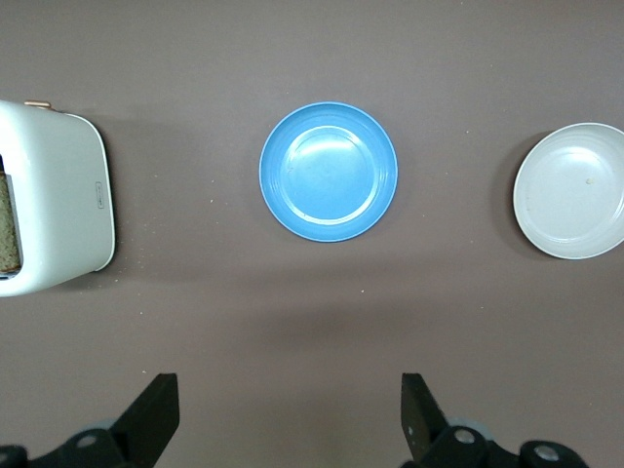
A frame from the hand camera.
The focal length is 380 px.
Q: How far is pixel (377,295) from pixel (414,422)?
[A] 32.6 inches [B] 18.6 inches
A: [B] 18.6 inches
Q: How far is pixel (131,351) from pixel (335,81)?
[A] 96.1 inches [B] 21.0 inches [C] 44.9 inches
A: [B] 21.0 inches
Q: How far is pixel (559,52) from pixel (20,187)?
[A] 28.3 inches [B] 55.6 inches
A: [A] 28.3 inches
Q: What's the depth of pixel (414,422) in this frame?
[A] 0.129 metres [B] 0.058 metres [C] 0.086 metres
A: [A] 0.129 metres
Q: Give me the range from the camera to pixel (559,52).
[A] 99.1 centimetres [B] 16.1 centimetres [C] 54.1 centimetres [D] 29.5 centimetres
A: [C] 54.1 centimetres
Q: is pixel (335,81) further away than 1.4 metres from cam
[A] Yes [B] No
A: [B] No
